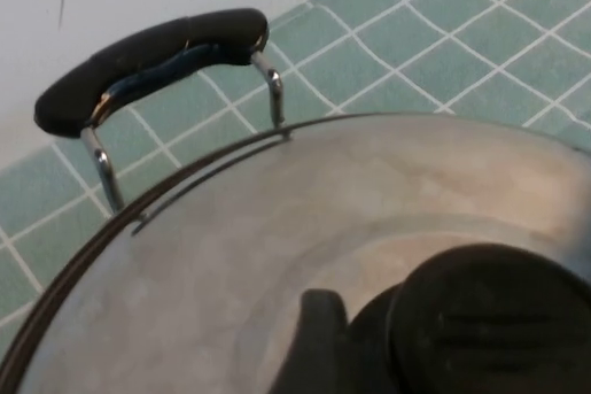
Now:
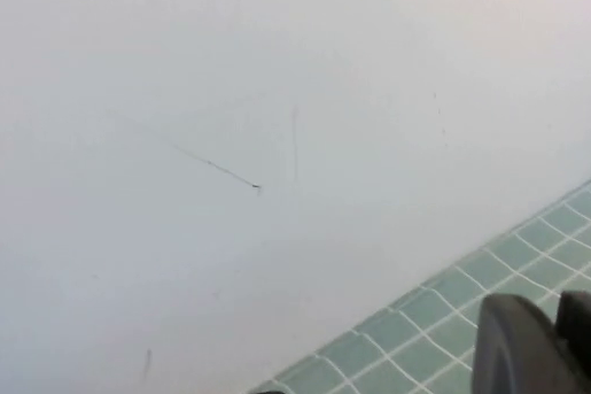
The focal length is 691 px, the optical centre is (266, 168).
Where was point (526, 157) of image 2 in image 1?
out of view
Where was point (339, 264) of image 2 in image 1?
out of view
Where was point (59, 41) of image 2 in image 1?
out of view
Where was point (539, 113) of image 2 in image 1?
out of view
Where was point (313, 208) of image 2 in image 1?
out of view
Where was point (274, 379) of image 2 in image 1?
hidden
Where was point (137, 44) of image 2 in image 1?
out of view
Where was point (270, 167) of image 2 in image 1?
out of view
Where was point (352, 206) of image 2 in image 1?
out of view
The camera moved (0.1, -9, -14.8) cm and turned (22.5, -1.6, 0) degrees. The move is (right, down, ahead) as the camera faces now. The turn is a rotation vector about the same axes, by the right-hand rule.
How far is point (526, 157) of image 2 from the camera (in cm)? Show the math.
Same point in image 1: out of view, so can't triangulate
Depth by eye ≈ 73.2 cm
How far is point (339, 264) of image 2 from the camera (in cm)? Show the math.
Same point in image 1: out of view, so can't triangulate
Depth by eye ≈ 61.3 cm
